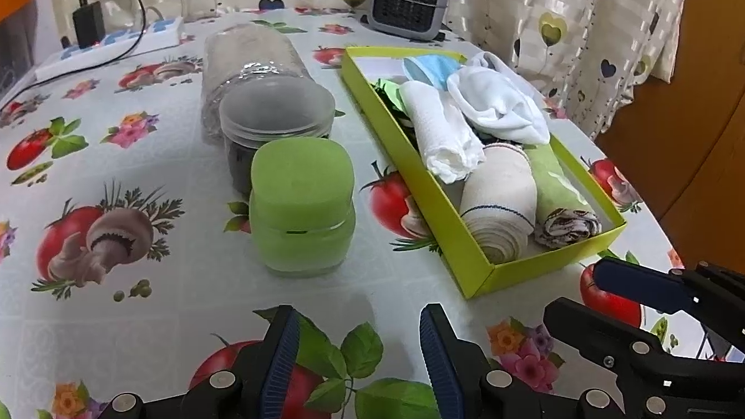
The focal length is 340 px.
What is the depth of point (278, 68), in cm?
21.2
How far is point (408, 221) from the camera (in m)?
0.221
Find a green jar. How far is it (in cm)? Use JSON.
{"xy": [303, 177], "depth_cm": 14.9}
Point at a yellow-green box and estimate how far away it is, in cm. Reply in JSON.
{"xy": [476, 278], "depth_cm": 17.4}
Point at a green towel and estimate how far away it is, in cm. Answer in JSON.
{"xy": [566, 217], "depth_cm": 19.5}
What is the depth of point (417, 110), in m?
0.220
